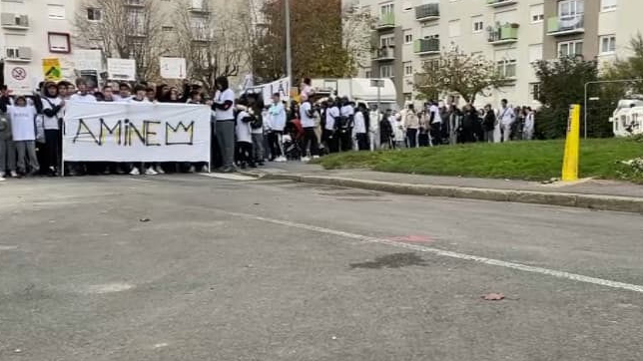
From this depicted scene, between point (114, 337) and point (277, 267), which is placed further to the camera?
point (277, 267)

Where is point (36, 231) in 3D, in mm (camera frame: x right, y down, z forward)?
(-3094, 558, 7686)

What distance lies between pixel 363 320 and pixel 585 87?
72.4ft

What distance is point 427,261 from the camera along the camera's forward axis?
606 cm

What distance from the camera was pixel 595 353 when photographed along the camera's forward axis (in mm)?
3806

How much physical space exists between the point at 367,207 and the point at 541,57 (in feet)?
151

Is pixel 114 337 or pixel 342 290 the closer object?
pixel 114 337

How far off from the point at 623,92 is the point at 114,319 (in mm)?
22681

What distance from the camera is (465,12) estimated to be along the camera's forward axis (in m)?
58.0

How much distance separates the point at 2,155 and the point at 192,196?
583 centimetres

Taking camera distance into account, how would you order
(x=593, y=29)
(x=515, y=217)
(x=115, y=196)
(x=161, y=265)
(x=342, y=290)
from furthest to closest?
(x=593, y=29)
(x=115, y=196)
(x=515, y=217)
(x=161, y=265)
(x=342, y=290)

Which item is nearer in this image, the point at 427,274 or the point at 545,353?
the point at 545,353

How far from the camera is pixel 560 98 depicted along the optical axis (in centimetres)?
2567

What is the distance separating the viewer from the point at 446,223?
324 inches

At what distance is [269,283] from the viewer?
212 inches

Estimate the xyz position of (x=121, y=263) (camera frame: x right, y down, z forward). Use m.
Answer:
(-1.75, 0.73, 6.18)

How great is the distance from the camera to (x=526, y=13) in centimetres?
5329

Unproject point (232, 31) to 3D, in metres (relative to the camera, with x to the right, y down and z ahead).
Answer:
(-6.75, -11.28, 53.30)

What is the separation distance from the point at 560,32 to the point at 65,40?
3869 centimetres

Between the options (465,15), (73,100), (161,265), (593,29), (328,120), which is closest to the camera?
(161,265)

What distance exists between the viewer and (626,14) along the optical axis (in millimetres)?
45976

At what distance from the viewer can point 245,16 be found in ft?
173

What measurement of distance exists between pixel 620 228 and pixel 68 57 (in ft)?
179
